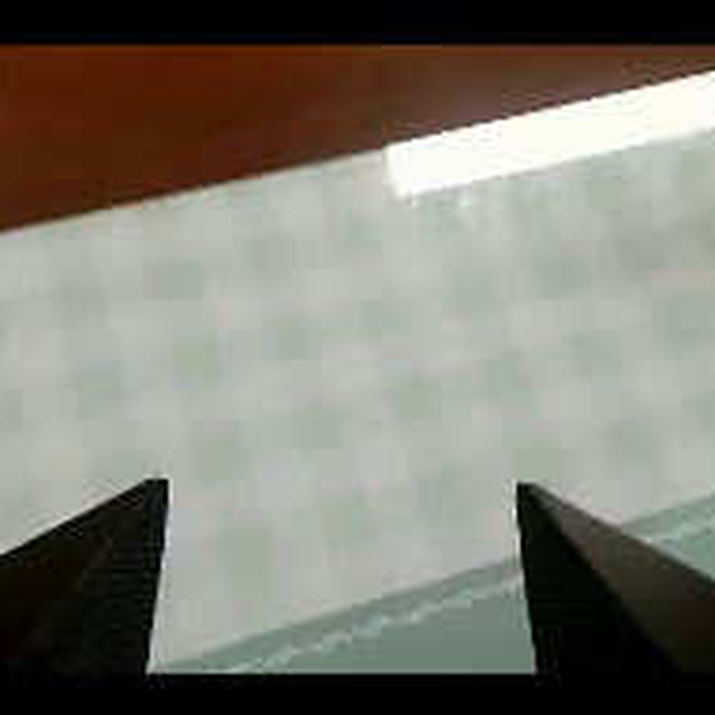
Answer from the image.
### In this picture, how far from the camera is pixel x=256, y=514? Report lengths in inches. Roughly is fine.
26

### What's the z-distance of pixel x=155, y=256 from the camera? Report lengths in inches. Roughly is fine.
29

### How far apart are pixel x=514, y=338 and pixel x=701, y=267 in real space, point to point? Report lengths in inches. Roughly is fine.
7

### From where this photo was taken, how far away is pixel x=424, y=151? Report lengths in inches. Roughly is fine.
31

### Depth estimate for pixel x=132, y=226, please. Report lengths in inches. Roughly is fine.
29

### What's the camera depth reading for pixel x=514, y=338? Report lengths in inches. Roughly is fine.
29

